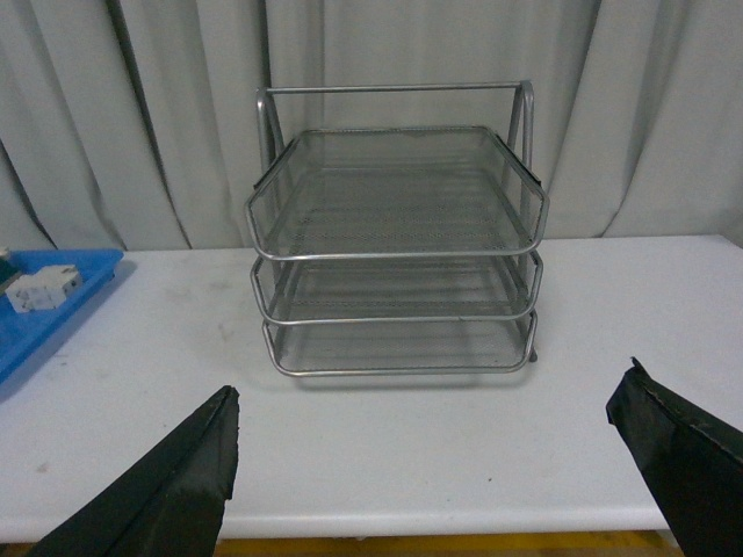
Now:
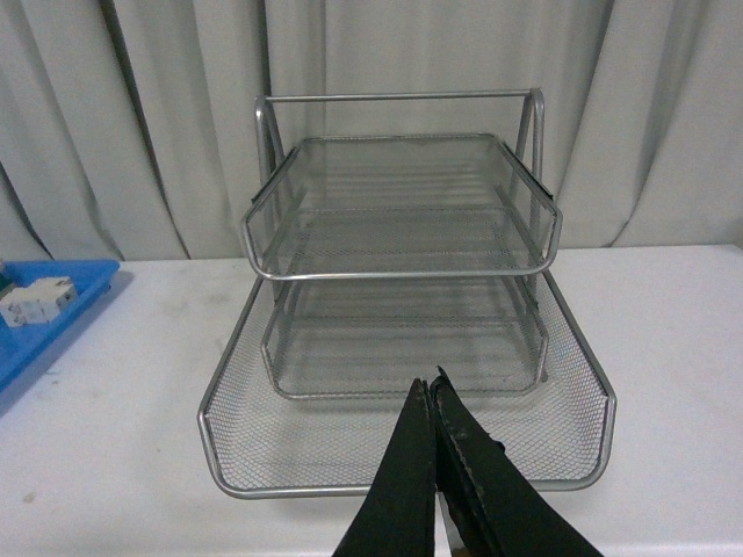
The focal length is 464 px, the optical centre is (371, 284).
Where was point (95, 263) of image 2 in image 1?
[99, 253]
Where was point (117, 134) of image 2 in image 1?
[122, 125]
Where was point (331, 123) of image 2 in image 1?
[329, 116]
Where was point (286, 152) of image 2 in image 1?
[285, 143]
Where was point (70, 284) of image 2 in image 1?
[75, 272]
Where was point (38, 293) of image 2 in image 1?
[45, 279]
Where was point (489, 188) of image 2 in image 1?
[482, 178]
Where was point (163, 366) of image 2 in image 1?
[167, 348]
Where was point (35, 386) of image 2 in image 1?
[44, 368]
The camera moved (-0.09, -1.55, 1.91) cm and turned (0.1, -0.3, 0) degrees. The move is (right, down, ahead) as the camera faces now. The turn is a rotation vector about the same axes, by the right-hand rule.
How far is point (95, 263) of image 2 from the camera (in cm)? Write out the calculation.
Match in image 1: (99, 253)
Lens distortion: small
Corrected for the turn = (99, 253) rotated by (-0.1, 0.3, 0) degrees = (102, 254)
Parallax in y = 254 - 263 = -9 px, too small to triangulate
Depth: about 65.3 cm
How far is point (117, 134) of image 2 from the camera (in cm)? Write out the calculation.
Match in image 1: (122, 125)
Lens distortion: small
Corrected for the turn = (122, 125) rotated by (-0.1, 0.3, 0) degrees = (125, 126)
Parallax in x = 125 - 117 = 8 px, too small to triangulate
Depth: about 59.2 cm
